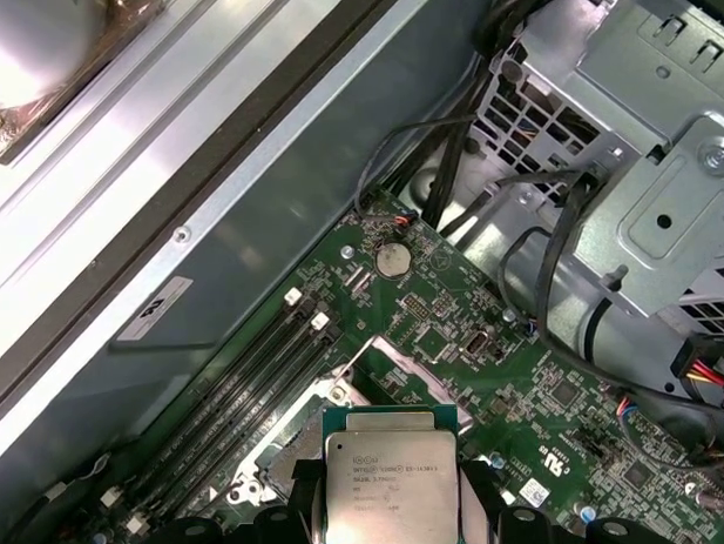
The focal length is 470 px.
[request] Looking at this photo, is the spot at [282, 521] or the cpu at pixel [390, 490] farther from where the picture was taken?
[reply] Between the spot at [282, 521] and the cpu at pixel [390, 490], the more distant from the lens is the cpu at pixel [390, 490].
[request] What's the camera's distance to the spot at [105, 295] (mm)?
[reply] From where the picture was taken, the spot at [105, 295] is about 125 millimeters away.
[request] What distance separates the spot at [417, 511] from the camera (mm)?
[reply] The distance between the lens and the spot at [417, 511] is 147 millimeters.
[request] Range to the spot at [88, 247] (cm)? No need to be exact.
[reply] The camera sees the spot at [88, 247] at a depth of 30 centimeters.
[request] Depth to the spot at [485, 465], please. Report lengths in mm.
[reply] From where the picture was taken, the spot at [485, 465] is about 145 millimeters away.
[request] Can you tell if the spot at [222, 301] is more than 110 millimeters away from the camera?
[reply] Yes.
